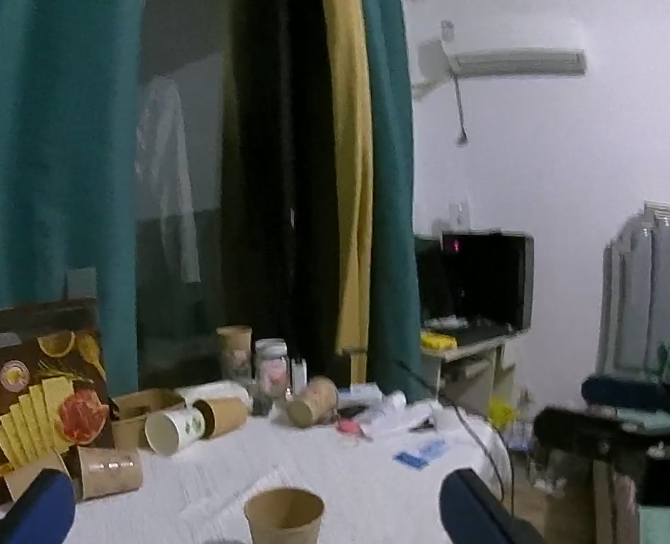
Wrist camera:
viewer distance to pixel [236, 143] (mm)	1520
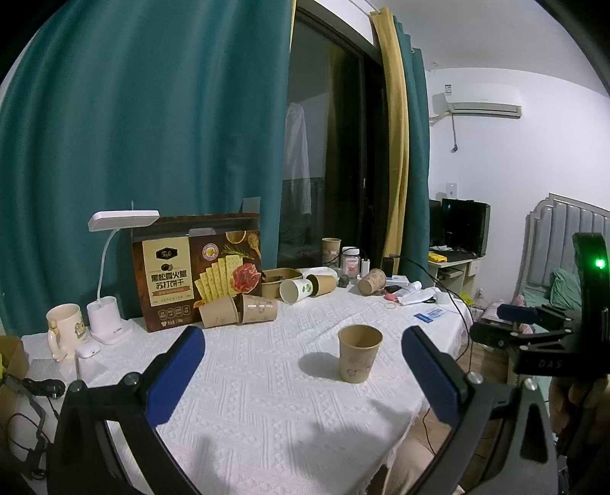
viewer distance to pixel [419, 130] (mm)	1094
